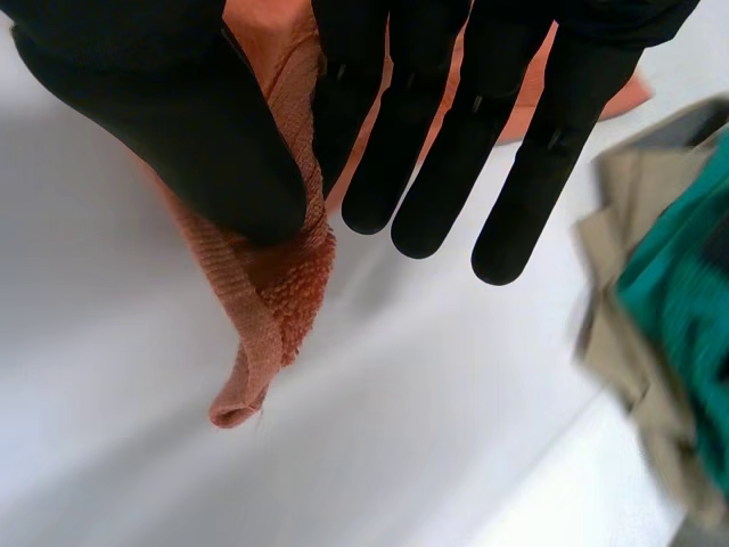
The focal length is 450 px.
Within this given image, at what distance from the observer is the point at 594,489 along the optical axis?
26.5 cm

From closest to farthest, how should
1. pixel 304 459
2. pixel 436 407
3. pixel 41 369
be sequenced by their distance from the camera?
1. pixel 41 369
2. pixel 304 459
3. pixel 436 407

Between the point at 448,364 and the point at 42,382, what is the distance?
6.33 inches

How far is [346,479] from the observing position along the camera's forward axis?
0.601ft

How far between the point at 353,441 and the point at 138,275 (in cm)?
10.6

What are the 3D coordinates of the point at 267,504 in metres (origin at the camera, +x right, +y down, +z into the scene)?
(-0.035, 0.087, 0.166)

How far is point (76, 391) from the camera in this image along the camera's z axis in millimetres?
138

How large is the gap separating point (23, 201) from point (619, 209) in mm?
299

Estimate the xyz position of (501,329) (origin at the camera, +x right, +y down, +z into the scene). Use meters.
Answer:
(0.074, 0.032, 0.237)

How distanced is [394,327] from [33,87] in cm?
15.8

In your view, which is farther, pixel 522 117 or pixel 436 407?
pixel 522 117

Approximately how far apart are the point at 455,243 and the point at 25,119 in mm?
178

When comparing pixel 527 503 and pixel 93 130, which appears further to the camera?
pixel 527 503

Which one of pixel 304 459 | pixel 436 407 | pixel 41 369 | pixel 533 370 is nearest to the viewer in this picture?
pixel 41 369

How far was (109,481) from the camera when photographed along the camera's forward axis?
0.140m

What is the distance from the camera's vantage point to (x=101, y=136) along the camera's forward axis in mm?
148

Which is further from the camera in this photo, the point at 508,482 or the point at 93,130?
the point at 508,482

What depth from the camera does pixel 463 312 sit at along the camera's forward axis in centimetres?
22.4

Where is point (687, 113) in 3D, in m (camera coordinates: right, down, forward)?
(0.267, -0.128, 0.363)

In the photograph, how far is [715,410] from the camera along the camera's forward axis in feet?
0.758

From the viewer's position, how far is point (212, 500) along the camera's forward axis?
0.156 metres

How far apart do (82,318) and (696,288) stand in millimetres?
267

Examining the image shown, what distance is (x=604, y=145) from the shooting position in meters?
0.307
